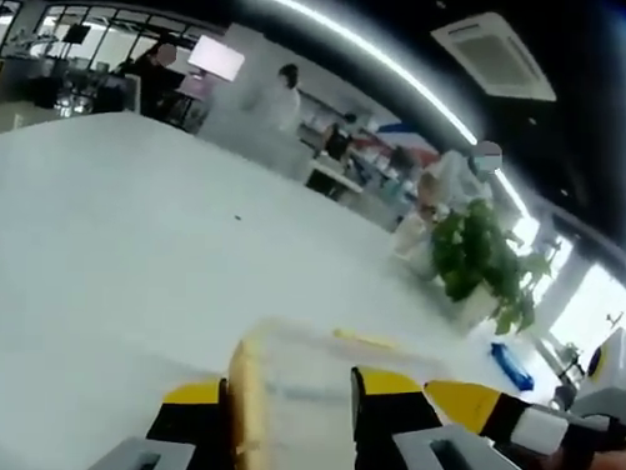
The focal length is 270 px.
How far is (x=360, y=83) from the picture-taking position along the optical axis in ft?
14.416

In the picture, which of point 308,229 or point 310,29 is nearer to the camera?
point 308,229

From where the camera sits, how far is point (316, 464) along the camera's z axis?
0.405ft

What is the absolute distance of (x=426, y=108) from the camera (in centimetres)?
440.8

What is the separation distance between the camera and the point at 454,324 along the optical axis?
21.94 inches

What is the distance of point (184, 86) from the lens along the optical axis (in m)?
2.263

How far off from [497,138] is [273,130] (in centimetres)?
398.7

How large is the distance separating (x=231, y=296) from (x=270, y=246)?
0.154 m

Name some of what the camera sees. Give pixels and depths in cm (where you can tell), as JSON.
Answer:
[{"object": "clear plastic container", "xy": [298, 421]}, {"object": "white table", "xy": [73, 278], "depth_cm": 13.9}]

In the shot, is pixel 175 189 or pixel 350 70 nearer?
pixel 175 189

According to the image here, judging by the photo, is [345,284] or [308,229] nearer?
[345,284]

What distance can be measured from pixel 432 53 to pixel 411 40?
0.982 feet

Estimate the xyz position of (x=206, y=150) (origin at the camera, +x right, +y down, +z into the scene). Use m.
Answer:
(-0.320, -0.264, 0.740)

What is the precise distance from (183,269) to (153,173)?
0.255 m

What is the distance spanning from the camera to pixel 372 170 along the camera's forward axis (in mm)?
5140

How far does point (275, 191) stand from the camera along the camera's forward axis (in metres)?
0.704

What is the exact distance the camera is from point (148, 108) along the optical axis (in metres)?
1.513

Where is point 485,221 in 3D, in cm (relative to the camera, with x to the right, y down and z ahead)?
(41.8, -3.8, 54.3)
